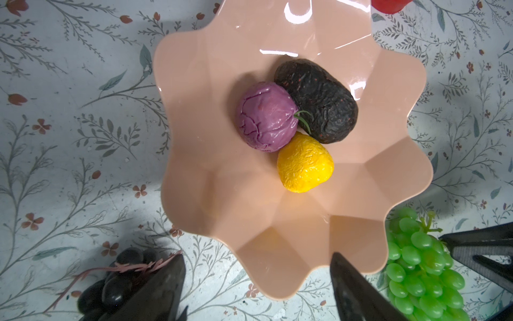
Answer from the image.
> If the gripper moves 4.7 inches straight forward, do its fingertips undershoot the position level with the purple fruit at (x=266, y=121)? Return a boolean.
False
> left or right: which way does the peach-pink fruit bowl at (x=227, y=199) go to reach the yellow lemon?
Right
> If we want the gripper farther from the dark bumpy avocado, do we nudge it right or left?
Left
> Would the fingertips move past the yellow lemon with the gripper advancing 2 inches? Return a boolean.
False
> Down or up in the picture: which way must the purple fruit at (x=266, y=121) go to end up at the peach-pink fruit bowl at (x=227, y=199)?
Down
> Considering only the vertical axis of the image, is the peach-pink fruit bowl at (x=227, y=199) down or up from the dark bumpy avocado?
Down
